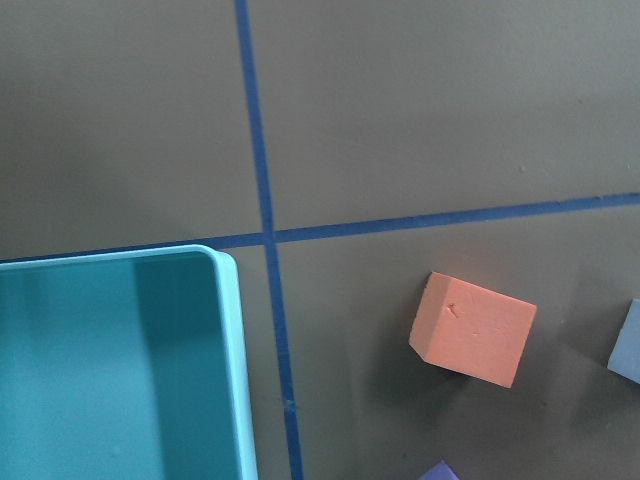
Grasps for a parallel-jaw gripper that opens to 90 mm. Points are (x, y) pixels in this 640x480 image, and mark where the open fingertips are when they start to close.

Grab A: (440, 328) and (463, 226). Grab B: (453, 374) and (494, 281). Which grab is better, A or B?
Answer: B

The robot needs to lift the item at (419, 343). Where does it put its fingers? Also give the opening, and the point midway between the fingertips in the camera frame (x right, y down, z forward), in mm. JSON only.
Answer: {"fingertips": [[435, 374], [491, 273]], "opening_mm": 87, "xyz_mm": [108, 61, 349]}

